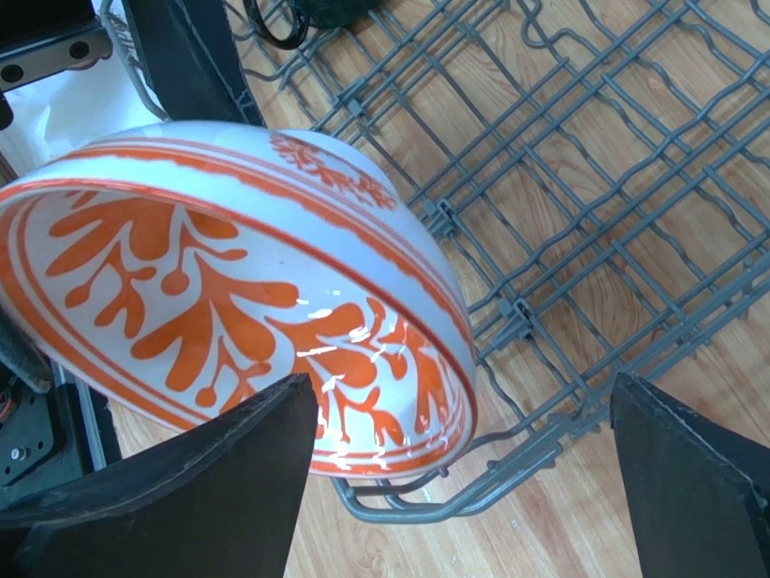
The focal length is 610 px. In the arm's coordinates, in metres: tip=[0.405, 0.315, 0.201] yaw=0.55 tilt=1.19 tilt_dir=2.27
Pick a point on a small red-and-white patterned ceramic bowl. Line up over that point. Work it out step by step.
Small red-and-white patterned ceramic bowl: pixel (211, 259)
Going straight down, the gripper lands at: (558, 431)
Error right in the image ≈ -0.066 m
Error up in the image ≈ 0.037 m
Image right, in the arm's axes = (cos(yaw), sin(yaw)) = (cos(0.55), sin(0.55)) = (0.853, 0.523)
Image up, in the arm's axes = (-sin(yaw), cos(yaw)) = (-0.523, 0.853)
Move = error right × image right + error up × image up = -0.066 × (0.853, 0.523) + 0.037 × (-0.523, 0.853) = (-0.076, -0.003) m
Goal = tip + move = (0.405, 0.315) + (-0.076, -0.003) = (0.329, 0.312) m
Length of the move = √((-0.076)² + (-0.003)²) = 0.076 m
Lined up already (within 0.02 m)? 0.076 ≥ 0.02, so no
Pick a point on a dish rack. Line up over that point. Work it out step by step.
Dish rack: pixel (715, 78)
Going straight down, the gripper lands at: (558, 431)
Error right in the image ≈ 0.081 m
Error up in the image ≈ 0.191 m
Image right, in the arm's axes = (cos(yaw), sin(yaw)) = (cos(0.55), sin(0.55)) = (0.853, 0.523)
Image up, in the arm's axes = (-sin(yaw), cos(yaw)) = (-0.523, 0.853)
Move = error right × image right + error up × image up = 0.081 × (0.853, 0.523) + 0.191 × (-0.523, 0.853) = (-0.031, 0.205) m
Goal = tip + move = (0.405, 0.315) + (-0.031, 0.205) = (0.374, 0.520) m
Length of the move = √((-0.031)² + 0.205²) = 0.207 m
Lined up already (within 0.02 m)? 0.207 ≥ 0.02, so no
